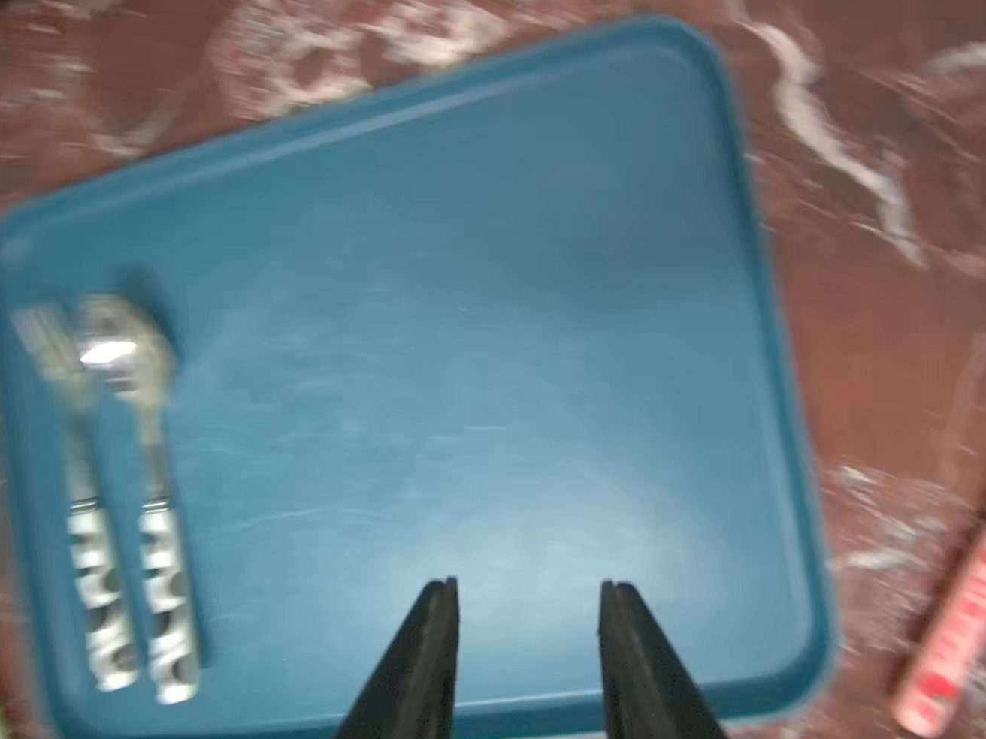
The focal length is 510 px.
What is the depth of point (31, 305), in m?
0.270
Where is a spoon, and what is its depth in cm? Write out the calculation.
Pixel: (127, 354)
Edge pixels: (113, 296), (199, 680)
Size in pixels = √((199 - 113)² + (680 - 296)²) = 394 px
Actual size ≈ 17.5 cm
Distance from the camera = focal length · actual size / size in pixels = 510 · 17.5 / 394 = 22.7 cm
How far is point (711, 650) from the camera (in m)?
0.213
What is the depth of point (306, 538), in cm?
24.0
